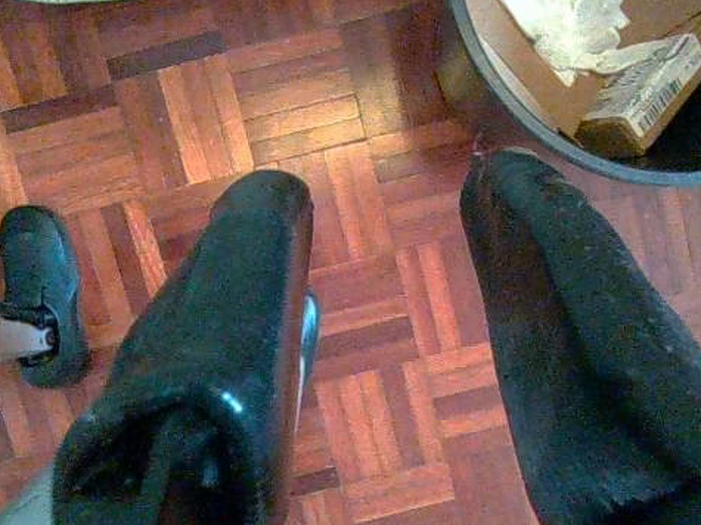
<question>Let me know the depth of the surface at (326, 199).</question>
<answer>66.2 centimeters.</answer>
<question>Give me the depth of the surface at (242, 55).</question>
<answer>64.0 centimeters.</answer>
<question>What distance separates the surface at (391, 233) from the camera?</question>
<answer>66.7 centimeters.</answer>
<question>I'd like the distance from the camera to the surface at (64, 339).</question>
<answer>64.0 centimeters.</answer>
<question>need distance the surface at (326, 199) to the surface at (64, 339)</question>
<answer>31.3 centimeters.</answer>
